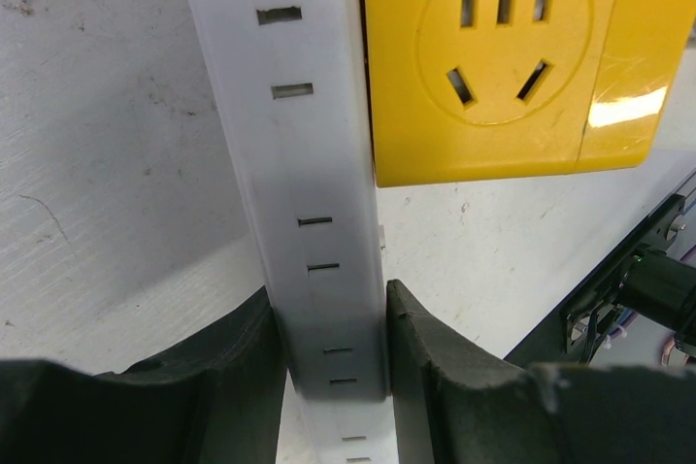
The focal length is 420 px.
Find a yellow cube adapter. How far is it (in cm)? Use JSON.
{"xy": [519, 84], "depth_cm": 8.3}
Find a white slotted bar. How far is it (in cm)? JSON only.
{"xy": [299, 133], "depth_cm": 8.7}
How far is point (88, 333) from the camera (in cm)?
14.8
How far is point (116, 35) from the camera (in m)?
0.119
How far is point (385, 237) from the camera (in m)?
0.212
